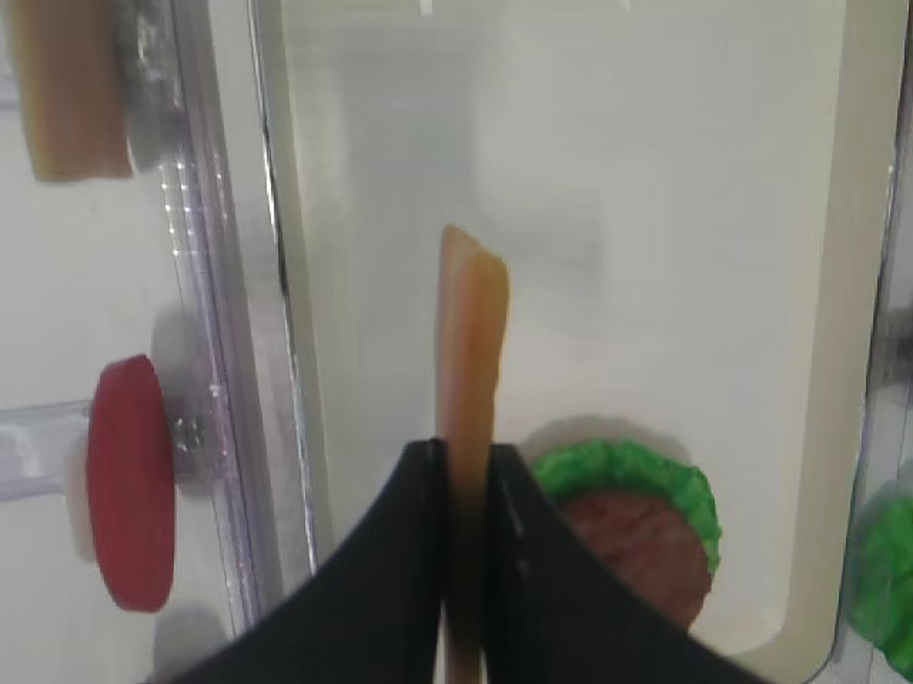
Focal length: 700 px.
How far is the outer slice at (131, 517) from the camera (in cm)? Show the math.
Real size ≈ 7.4 cm
Edges: (131, 358), (131, 609)
Apparent size = 609 - 358 = 251 px
Depth = focal length * real size / apparent size = 700 * 7.4 / 251 = 20.6 cm
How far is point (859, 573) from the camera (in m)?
0.369
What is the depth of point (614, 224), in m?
0.293
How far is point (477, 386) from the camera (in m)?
0.104
